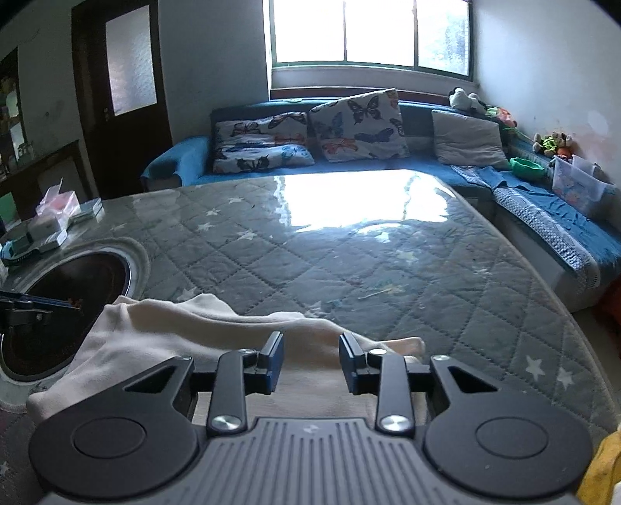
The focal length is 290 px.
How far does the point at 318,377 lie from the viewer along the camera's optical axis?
0.176 meters

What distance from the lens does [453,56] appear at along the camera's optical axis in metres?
2.094

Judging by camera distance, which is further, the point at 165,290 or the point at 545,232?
the point at 545,232

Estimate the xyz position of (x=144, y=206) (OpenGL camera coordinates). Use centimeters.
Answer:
(-32.2, 12.3, -48.1)

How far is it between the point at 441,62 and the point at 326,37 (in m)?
1.200

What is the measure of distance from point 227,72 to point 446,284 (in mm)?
2113

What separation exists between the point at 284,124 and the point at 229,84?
21.95 inches

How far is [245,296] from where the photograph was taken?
0.271 m

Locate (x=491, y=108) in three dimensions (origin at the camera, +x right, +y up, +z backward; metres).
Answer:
(1.536, 1.377, -1.810)

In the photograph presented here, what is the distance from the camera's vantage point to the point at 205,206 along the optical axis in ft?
1.465

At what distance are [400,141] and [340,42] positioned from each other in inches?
53.33

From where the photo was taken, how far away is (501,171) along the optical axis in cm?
156.7

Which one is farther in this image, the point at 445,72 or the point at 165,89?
the point at 445,72

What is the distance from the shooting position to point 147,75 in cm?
176.2

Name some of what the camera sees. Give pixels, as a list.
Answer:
- sofa (388, 166)

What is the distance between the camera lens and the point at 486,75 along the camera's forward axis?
77.40 inches

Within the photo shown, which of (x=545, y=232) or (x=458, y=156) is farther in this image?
(x=458, y=156)

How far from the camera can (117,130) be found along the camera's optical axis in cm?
190.7
